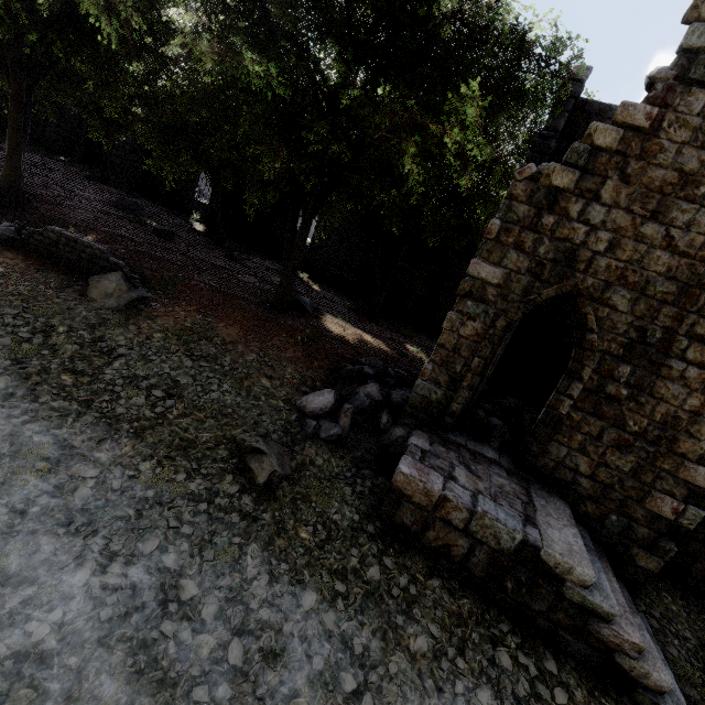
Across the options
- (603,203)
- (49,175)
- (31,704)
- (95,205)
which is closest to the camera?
(31,704)

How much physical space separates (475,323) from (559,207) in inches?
106

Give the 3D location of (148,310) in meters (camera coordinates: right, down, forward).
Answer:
(-5.56, -1.15, 9.59)

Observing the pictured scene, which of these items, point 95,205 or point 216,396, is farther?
point 95,205

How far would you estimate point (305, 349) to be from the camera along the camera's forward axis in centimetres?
1052

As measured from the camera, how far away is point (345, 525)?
6391 millimetres

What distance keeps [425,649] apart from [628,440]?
18.2 feet

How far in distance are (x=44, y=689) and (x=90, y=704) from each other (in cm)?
49

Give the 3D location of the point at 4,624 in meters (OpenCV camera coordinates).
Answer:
(-3.85, 3.01, 3.91)

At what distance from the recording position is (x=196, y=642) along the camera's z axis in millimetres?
4332

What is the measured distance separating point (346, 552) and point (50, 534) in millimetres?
4259

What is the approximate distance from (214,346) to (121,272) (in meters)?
3.47

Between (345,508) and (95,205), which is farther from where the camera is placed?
(95,205)

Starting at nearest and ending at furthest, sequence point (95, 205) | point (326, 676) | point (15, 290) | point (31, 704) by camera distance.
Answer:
point (31, 704), point (326, 676), point (15, 290), point (95, 205)

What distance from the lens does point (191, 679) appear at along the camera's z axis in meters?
4.07

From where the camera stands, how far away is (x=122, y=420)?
21.5 ft

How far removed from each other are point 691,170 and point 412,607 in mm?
8766

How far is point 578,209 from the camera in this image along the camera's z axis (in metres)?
6.76

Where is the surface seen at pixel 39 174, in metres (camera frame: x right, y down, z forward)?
(-14.91, -8.46, 16.77)

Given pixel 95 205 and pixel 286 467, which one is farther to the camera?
pixel 95 205

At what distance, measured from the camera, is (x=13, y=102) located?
35.7 ft

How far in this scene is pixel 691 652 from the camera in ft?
22.1

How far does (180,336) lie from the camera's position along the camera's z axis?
29.4 ft
